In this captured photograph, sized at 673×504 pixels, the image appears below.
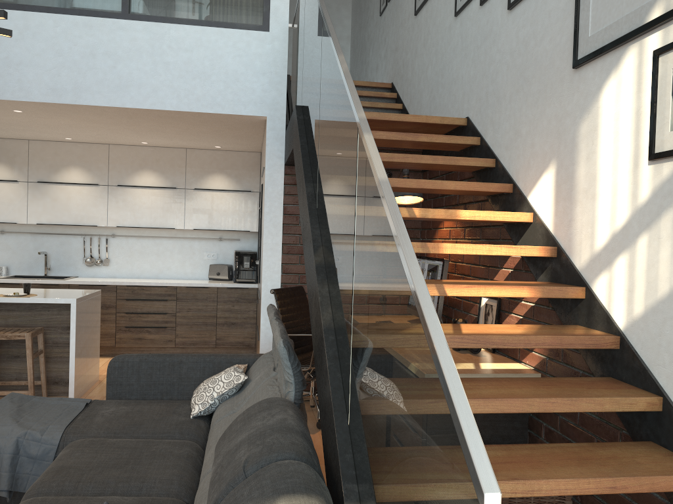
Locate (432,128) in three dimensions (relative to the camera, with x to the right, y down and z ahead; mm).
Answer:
(689, -888, 4200)

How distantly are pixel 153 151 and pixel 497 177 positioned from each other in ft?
14.8

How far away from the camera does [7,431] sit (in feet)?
9.14

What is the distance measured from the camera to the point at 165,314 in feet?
21.4

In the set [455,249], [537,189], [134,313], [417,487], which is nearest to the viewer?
[417,487]

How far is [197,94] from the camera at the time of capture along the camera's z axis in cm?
477

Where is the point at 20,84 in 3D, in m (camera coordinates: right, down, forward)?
(-2.48, -1.31, 4.57)

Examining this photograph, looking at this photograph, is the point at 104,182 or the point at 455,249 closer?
the point at 455,249

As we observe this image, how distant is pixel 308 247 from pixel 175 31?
9.56 feet

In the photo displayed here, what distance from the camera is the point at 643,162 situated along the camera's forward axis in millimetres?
2222

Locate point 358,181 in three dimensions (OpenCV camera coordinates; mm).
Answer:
(66, -213, 1759)

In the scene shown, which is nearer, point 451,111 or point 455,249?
point 455,249

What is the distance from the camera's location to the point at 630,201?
2291mm

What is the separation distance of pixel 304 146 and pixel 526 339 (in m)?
1.72

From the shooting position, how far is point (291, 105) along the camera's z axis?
488cm

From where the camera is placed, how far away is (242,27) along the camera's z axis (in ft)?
15.8

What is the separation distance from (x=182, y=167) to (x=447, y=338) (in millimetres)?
5252

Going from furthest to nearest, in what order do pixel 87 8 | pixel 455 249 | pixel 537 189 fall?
pixel 87 8 → pixel 537 189 → pixel 455 249

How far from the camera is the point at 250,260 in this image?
675cm

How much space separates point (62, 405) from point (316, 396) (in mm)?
1969

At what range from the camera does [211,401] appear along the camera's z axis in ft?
10.4

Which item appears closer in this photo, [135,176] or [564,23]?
[564,23]

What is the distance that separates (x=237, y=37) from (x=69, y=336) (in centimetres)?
285
